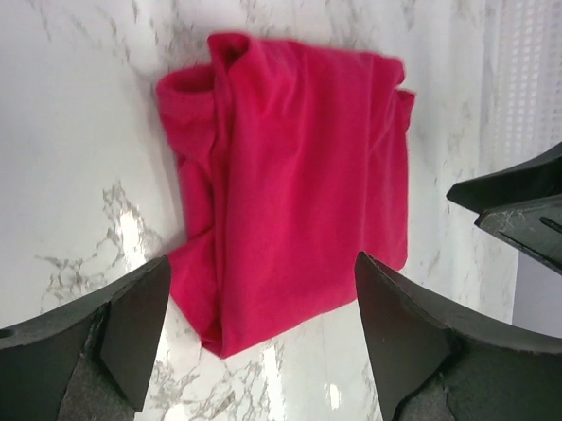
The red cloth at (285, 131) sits 12 centimeters from the gripper's fingertips.
